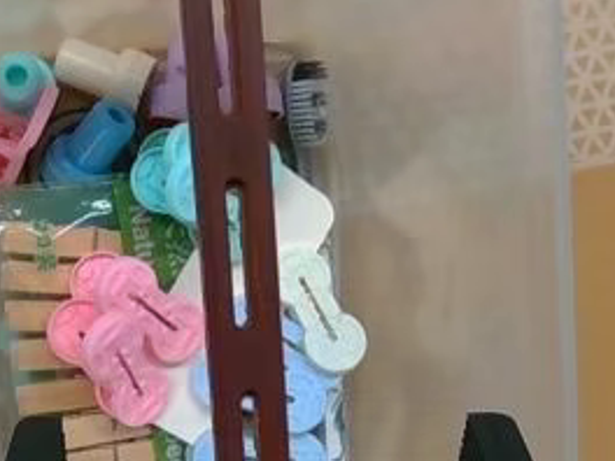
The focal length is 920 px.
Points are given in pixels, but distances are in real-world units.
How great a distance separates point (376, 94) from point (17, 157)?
139 millimetres

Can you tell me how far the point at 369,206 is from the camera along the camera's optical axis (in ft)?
1.25

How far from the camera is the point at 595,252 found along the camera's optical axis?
17.42 inches

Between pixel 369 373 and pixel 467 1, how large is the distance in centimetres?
18.0

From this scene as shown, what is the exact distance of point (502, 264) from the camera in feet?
0.95

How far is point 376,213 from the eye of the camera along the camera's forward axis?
14.79 inches

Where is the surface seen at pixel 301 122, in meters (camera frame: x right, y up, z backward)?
(-0.003, 0.043, -0.386)

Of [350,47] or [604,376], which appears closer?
[350,47]

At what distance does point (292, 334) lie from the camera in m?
0.35

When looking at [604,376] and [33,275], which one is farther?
[604,376]

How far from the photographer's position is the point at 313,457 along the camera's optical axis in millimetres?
379

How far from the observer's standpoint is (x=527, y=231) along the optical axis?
0.904 feet

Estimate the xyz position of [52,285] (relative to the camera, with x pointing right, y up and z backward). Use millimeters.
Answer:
(-97, -21, -341)

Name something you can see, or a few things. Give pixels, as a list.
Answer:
- thin reddish-brown slotted handle bar [217,94]

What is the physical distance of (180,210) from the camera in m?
0.34

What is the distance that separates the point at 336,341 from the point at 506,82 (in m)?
0.12

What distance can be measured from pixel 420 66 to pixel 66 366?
6.57 inches
